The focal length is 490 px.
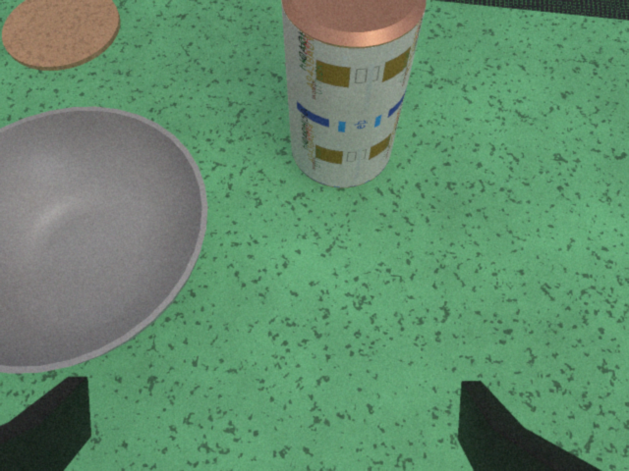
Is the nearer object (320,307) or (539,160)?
(320,307)

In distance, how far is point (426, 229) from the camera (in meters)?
0.303

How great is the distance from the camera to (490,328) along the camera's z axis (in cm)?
27.6

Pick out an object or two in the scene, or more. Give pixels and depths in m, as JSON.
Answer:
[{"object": "bowl", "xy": [91, 233], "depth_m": 0.297}, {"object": "can", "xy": [347, 82], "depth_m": 0.228}, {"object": "coaster", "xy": [60, 32], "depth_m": 0.372}]

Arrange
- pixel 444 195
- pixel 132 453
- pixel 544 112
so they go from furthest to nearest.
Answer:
pixel 544 112, pixel 444 195, pixel 132 453

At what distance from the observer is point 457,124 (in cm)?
33.9

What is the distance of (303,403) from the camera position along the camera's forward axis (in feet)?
0.846

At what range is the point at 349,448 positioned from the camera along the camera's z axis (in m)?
0.248

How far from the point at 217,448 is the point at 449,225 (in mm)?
184

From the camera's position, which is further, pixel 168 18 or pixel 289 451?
pixel 168 18

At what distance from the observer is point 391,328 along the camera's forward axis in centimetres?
27.6

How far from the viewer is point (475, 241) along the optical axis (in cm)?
29.9

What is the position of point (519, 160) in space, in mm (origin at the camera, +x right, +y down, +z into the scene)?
(136, -50, 326)

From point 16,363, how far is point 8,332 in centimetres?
3.6

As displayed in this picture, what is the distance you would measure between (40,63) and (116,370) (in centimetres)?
23.8

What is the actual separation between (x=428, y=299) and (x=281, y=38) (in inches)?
8.97

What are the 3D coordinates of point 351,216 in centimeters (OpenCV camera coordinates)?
(2.3, -1.2, 30.7)

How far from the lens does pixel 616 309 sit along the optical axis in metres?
0.281
